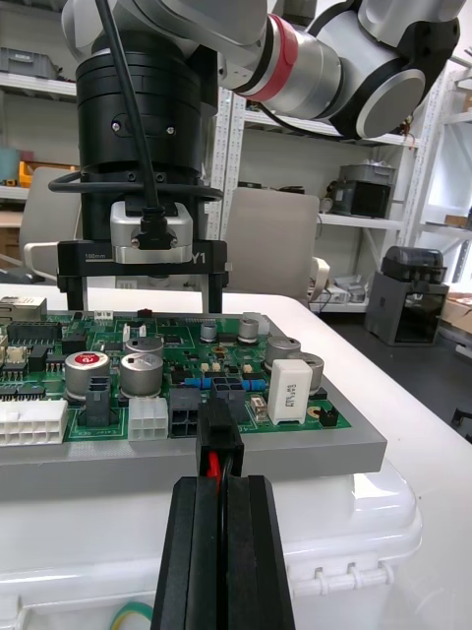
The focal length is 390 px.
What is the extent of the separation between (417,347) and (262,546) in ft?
9.86

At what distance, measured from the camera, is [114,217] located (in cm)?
19.5

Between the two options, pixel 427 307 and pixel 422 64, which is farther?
pixel 427 307

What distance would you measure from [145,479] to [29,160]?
290.5cm

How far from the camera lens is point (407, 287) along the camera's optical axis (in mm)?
2616

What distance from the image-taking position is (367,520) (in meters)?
0.17

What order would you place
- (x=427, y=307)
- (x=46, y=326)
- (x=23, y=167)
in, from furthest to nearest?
(x=427, y=307)
(x=23, y=167)
(x=46, y=326)

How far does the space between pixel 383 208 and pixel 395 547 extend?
311.9 centimetres

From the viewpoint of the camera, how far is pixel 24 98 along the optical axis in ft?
8.24

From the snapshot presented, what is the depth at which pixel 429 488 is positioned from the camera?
0.35 meters

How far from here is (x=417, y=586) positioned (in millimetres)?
258

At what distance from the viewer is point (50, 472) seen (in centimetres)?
13.0

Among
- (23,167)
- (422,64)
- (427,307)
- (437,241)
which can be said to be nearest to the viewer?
(422,64)

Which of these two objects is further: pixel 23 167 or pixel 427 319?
pixel 427 319

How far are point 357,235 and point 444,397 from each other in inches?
68.93

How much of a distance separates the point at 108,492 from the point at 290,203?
193.1 centimetres

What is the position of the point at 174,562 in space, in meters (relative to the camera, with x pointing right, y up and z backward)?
(-0.012, -0.053, -0.081)

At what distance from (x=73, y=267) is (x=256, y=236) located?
1.71 m

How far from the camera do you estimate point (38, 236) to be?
5.866 ft

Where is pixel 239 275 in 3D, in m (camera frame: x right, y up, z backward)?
(0.033, 0.190, -1.911)

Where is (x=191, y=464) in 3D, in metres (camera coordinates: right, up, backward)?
(-0.015, -0.055, -0.141)

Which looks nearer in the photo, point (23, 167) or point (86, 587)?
point (86, 587)

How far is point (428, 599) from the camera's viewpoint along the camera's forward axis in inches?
9.82
